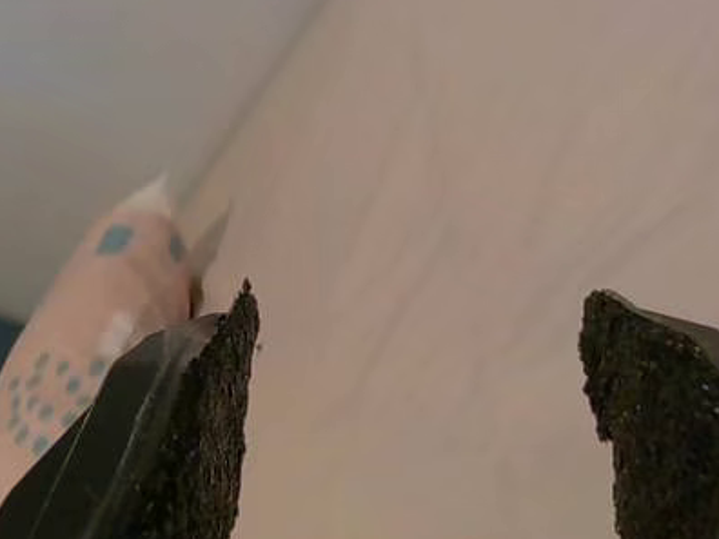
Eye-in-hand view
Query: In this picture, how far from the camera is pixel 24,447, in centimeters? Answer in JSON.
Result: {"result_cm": 61.8}
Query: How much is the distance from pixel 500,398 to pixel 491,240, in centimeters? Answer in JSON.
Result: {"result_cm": 9.3}
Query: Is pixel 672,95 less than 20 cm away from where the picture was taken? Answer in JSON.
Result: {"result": false}
